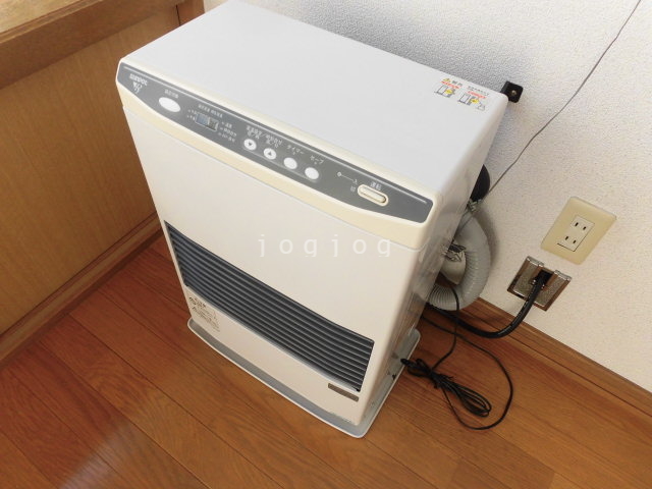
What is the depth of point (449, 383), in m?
0.811
